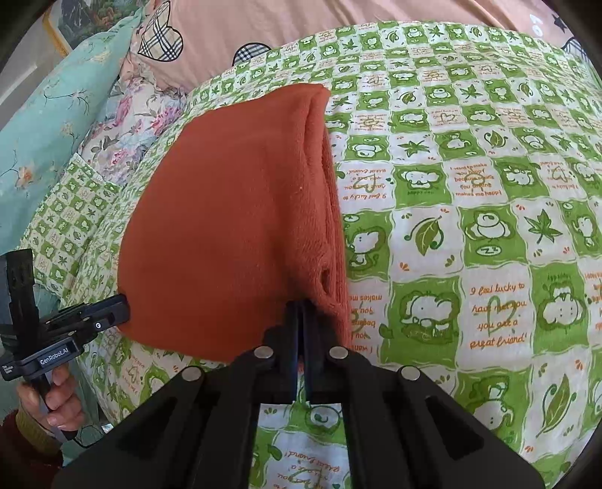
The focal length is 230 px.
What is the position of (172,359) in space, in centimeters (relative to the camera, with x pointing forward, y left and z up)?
(13.7, 9.2, -8.2)

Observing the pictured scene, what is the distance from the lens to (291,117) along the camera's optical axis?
0.539 ft

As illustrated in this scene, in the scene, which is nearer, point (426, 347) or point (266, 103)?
point (426, 347)

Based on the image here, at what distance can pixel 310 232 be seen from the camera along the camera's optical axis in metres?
0.114

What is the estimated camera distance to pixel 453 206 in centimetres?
11.7

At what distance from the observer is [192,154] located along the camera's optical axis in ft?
0.676

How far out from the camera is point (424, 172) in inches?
5.64

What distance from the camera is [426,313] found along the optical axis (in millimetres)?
97

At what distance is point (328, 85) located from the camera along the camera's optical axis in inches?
10.14

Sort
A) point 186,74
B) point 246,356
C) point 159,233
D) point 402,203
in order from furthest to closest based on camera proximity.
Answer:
point 186,74, point 159,233, point 402,203, point 246,356

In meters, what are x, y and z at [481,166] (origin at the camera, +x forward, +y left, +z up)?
(0.120, -0.131, 0.058)

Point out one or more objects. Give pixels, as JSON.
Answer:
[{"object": "teal pillow", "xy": [49, 113]}]

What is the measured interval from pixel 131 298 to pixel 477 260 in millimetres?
252

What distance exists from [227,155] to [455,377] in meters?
0.211

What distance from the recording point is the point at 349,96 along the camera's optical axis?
0.235 metres

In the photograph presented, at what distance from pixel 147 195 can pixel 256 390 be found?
0.234 meters

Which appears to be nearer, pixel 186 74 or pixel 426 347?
pixel 426 347

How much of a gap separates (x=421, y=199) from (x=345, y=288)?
0.250ft
